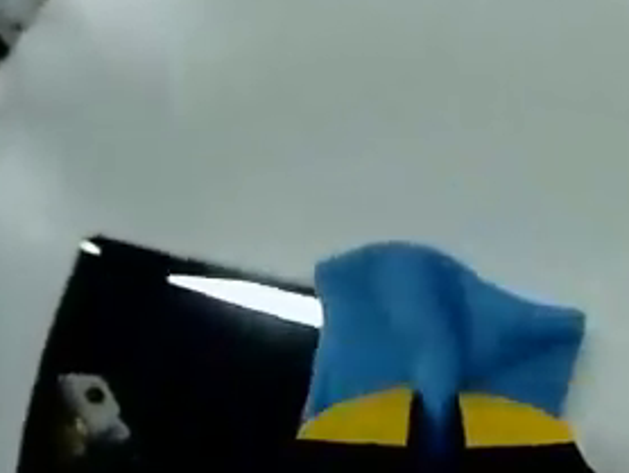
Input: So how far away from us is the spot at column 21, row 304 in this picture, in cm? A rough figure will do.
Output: I'd estimate 25 centimeters.
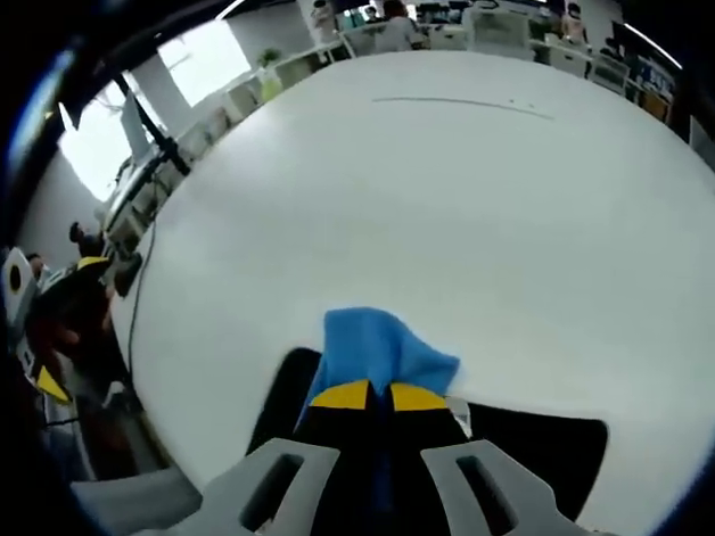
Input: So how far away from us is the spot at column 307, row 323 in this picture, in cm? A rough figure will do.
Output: I'd estimate 16 centimeters.
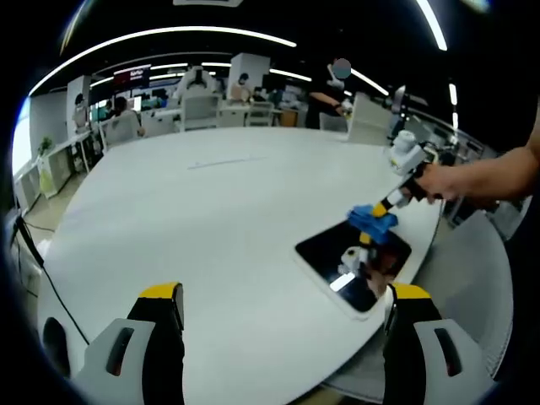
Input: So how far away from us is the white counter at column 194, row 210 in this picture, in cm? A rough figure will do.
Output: I'd estimate 34 centimeters.
